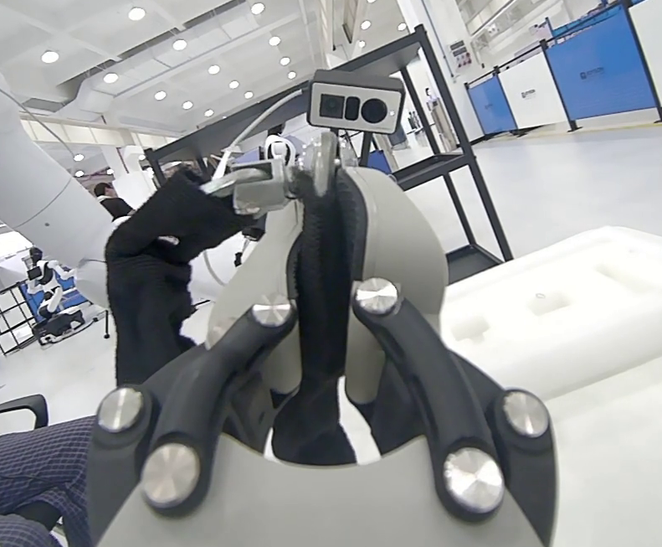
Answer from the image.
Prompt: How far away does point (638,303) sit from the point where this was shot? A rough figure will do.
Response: About 0.4 meters

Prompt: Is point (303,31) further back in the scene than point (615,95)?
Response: Yep

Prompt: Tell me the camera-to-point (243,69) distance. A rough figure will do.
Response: About 7.3 meters

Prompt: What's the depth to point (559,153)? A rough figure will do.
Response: About 3.9 meters

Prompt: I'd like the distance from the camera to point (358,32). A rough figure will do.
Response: About 6.5 meters

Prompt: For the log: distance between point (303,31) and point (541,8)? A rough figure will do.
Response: About 4.3 meters

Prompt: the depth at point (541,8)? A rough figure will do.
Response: About 5.8 meters

